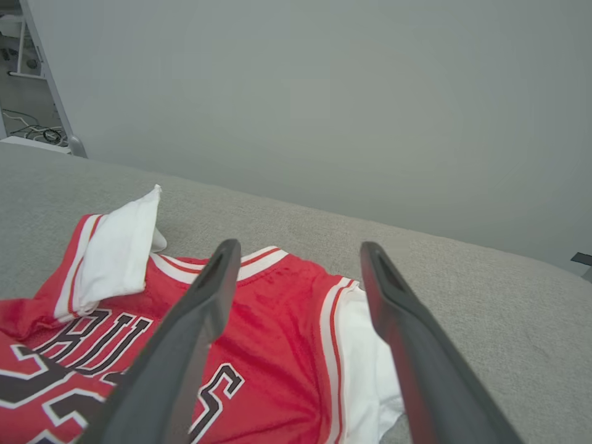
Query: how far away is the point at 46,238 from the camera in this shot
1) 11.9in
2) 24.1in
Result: 1
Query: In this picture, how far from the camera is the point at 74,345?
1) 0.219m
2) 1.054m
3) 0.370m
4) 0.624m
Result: 1
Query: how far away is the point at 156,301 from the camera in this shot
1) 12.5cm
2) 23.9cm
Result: 2
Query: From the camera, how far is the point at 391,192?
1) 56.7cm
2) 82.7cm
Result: 1
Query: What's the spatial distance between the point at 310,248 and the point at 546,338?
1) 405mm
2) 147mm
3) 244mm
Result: 3
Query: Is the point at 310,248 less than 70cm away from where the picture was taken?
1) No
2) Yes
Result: 2
